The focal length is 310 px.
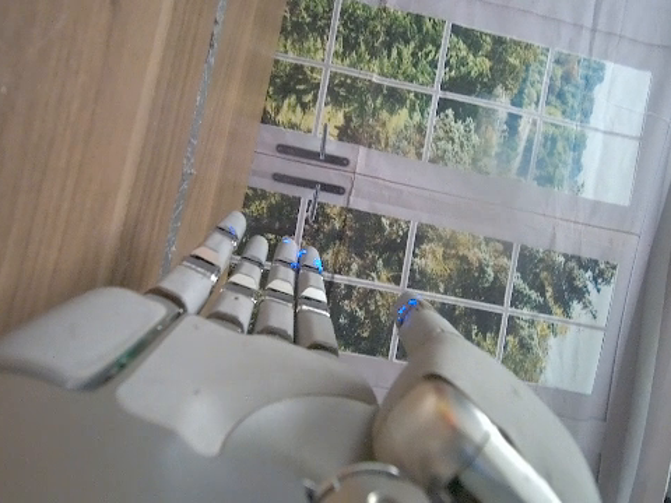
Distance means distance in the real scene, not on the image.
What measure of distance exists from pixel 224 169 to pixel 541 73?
59.2 cm

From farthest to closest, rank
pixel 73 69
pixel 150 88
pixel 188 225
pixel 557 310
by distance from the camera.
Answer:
1. pixel 557 310
2. pixel 188 225
3. pixel 150 88
4. pixel 73 69

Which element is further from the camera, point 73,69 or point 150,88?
point 150,88

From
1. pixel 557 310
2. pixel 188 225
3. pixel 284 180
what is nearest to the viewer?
pixel 188 225

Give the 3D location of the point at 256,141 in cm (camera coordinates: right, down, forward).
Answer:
(-13.6, -17.2, 53.5)

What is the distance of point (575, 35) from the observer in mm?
605

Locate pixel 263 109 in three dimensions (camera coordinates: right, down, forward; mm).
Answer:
(-125, -224, 540)

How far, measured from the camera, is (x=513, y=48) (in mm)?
593

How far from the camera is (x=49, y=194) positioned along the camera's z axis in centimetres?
12.9

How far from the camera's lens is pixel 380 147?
0.562 meters

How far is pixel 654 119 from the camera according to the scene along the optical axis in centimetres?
62.0

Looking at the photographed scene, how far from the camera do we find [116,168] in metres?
0.171

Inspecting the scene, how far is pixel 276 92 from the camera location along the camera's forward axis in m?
0.543

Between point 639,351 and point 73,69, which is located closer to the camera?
point 73,69

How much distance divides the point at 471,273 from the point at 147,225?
53.0 centimetres

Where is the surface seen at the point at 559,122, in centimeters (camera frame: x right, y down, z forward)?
(41.0, -21.8, 60.2)

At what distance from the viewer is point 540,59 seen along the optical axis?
1.962 feet

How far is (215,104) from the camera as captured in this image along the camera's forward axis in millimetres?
305

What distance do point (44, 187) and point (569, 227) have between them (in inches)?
28.83

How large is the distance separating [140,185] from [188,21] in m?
0.112

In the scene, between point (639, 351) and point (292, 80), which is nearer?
point (292, 80)

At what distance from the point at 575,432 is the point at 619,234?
1.168 ft

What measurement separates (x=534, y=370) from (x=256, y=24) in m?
0.694
